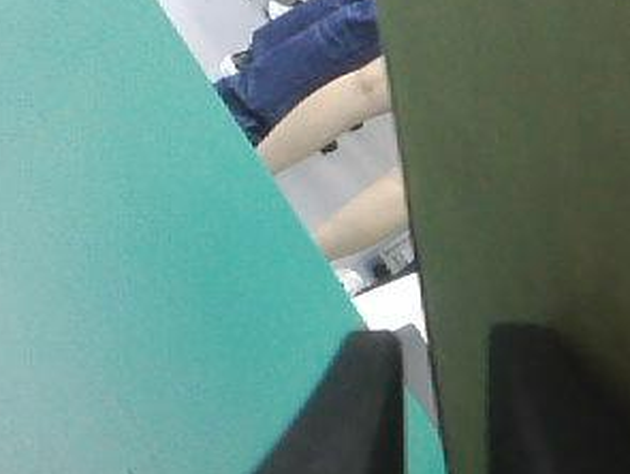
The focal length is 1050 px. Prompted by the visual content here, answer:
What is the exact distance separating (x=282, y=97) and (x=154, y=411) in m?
2.138

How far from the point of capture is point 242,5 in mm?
3496

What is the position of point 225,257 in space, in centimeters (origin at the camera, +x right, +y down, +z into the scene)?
(-5.9, 1.3, 71.6)

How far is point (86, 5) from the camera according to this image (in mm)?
748

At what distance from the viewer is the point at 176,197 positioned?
2.305 ft

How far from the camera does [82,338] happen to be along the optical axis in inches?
21.96

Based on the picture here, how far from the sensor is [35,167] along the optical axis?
60.1 cm

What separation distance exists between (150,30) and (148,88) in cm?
7.5

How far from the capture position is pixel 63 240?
587mm

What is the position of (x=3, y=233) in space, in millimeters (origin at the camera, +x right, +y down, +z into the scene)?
(-154, -3, 553)

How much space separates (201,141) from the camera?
2.547ft

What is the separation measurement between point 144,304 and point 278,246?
0.185 m

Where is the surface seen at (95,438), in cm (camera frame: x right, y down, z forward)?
(-10.2, 9.3, 52.8)

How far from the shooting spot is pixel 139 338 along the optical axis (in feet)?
1.948

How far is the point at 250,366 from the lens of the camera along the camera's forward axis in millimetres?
667

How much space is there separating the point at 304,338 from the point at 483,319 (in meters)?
0.621
